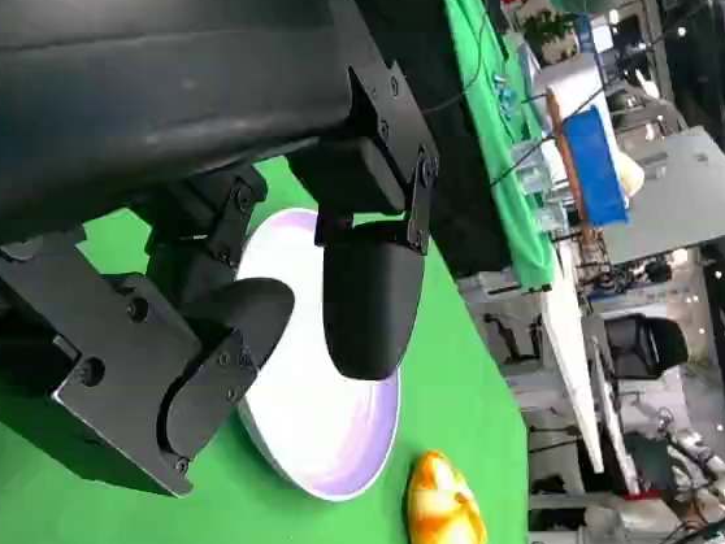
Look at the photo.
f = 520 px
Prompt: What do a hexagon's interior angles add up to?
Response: The interior angles of a hexagon add up to 720 degrees.

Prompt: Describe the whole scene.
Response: A robot's dark gripper hangs over a white and lilac dish on a green surface, with a golden-brown and cream item that looks like bread nearby. The view is tilted, and behind is a cluttered indoor workspace with another green-covered table, a blue object and a dark chair.

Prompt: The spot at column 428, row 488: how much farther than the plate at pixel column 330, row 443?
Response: 0.07 m

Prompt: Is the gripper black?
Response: Yes, the gripper is black.

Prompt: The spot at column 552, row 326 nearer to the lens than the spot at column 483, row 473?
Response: no

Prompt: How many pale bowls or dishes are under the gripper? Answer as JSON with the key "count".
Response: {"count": 1}

